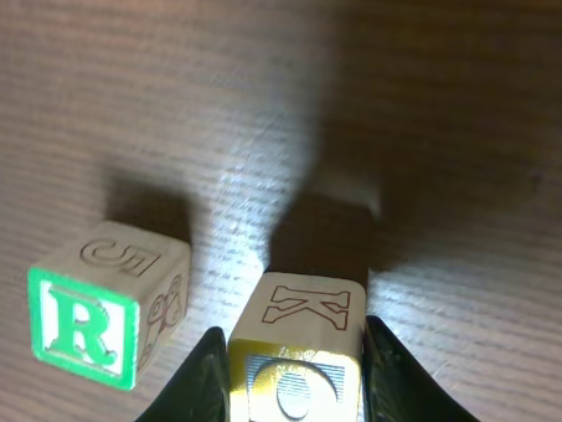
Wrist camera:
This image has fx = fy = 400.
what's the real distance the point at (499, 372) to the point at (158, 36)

129 mm.

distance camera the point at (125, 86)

108 mm.

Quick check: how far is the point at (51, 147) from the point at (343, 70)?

88 mm.

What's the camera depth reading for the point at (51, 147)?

120 mm.

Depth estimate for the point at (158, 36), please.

101 mm.

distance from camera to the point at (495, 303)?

105 mm.

